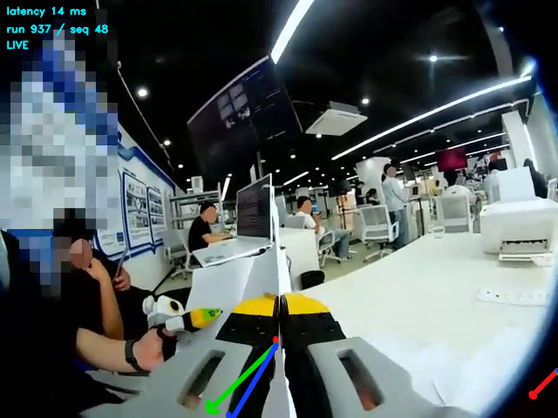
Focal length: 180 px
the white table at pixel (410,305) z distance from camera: 0.29 m.
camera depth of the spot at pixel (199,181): 4.15 m.
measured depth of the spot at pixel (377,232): 2.37 m.
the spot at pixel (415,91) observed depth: 2.05 m.
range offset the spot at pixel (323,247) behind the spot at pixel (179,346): 2.49 m.
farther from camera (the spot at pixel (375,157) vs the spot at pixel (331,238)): The spot at pixel (375,157).
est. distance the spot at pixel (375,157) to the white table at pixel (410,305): 6.28 m.
